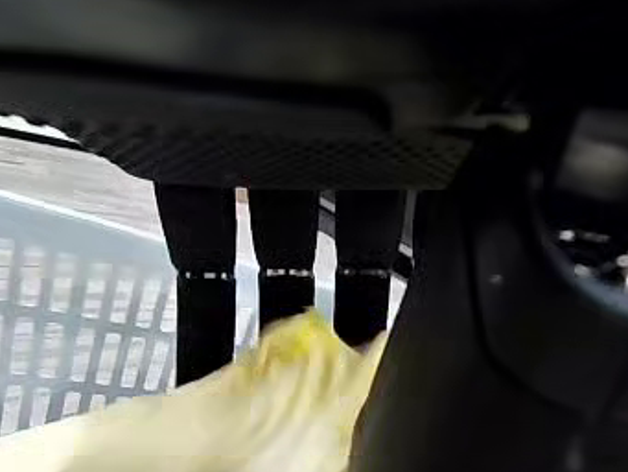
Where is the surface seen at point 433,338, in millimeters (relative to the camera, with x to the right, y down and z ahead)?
(13, 11, 59)

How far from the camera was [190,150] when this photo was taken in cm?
7.4

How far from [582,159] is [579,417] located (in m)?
0.025

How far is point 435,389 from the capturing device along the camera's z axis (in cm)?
5.9

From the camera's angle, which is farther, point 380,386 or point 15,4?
point 380,386

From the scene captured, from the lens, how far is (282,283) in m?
0.153

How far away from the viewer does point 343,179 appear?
0.082 m

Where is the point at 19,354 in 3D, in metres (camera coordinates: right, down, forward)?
(-0.150, 0.061, 0.283)

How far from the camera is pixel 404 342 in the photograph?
64mm

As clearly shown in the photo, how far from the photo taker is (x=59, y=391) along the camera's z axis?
0.289 meters

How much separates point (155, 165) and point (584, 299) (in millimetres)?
59

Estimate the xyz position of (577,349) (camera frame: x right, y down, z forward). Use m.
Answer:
(0.025, 0.011, 0.051)

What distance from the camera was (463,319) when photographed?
56 millimetres

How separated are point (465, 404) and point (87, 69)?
0.159 ft

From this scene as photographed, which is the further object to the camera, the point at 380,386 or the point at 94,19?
the point at 380,386

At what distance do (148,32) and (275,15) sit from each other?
1.1cm

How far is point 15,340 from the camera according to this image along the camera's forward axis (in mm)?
282

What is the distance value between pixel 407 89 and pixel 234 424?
8.3 cm

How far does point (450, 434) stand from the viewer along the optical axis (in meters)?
0.058
